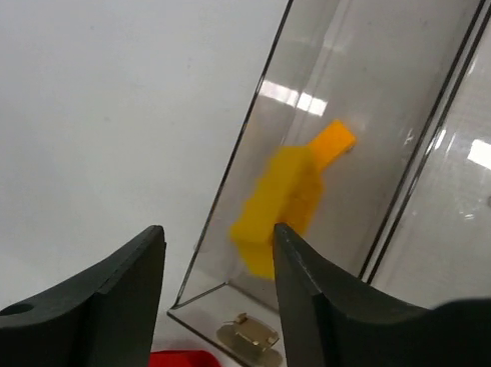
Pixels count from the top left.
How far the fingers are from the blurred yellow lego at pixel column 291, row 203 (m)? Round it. Distance is 0.06 m.
